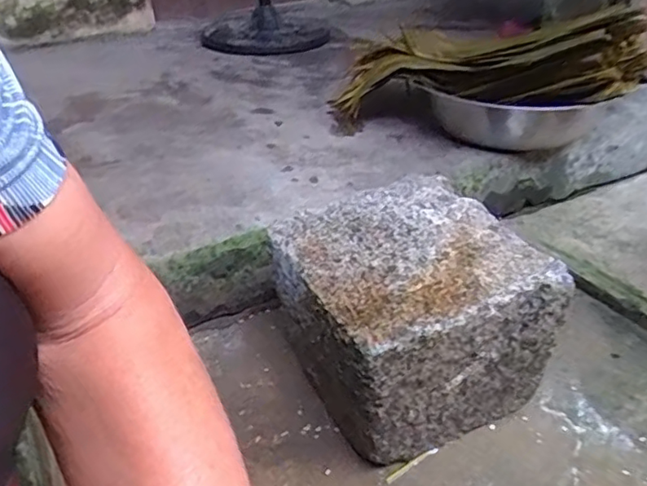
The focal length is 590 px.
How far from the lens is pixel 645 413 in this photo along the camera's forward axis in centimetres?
80.1

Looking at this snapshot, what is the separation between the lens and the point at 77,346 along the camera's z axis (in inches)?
11.06

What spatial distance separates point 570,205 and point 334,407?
0.766 meters

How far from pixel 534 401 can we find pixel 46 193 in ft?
2.491

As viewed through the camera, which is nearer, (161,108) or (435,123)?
(435,123)

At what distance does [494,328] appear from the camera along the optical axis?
66.3 cm

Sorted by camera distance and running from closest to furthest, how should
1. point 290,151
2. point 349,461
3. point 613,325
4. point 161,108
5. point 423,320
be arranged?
point 423,320 < point 349,461 < point 613,325 < point 290,151 < point 161,108

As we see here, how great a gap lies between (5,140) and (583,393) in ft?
2.740

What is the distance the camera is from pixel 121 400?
10.73 inches

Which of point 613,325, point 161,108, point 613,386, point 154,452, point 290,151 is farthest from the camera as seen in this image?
point 161,108

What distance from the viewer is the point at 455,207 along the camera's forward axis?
2.580ft

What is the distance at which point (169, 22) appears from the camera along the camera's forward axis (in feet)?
6.021

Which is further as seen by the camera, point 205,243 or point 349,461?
point 205,243

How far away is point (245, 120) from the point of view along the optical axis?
4.109 ft

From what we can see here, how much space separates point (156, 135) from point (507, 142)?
2.296ft

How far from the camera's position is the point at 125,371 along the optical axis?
10.90 inches

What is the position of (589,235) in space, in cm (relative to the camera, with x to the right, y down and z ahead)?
(52.2, -1.5, 115.9)

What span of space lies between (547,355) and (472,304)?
177 mm

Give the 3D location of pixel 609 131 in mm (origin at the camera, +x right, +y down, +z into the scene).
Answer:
(593, -231, 1226)

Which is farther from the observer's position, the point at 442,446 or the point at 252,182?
the point at 252,182

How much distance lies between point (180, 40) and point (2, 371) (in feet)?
5.554

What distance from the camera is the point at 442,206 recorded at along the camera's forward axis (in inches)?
31.00

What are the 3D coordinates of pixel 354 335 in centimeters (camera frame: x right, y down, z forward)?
(3.2, 9.7, 61.9)
